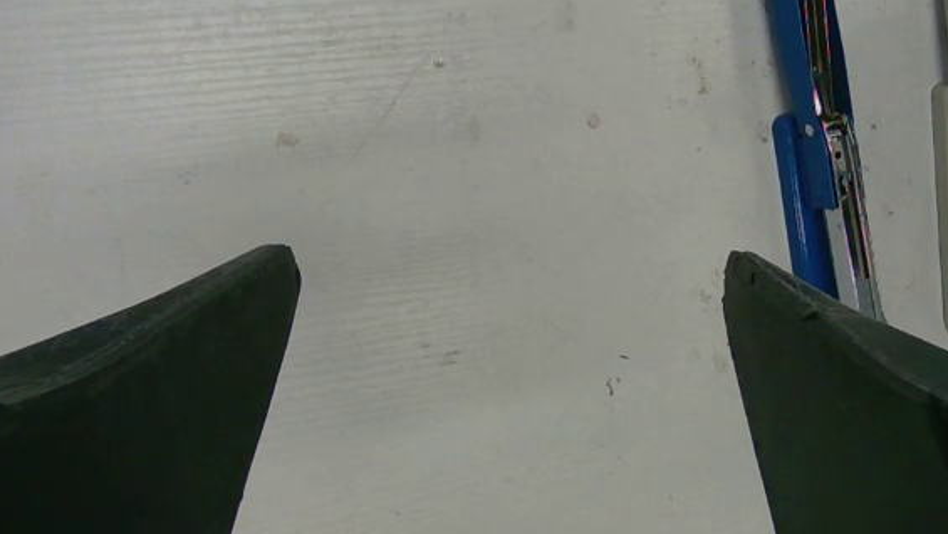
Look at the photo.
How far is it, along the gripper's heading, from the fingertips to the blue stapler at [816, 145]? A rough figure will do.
0.16 metres more.
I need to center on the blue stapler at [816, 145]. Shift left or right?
The answer is right.
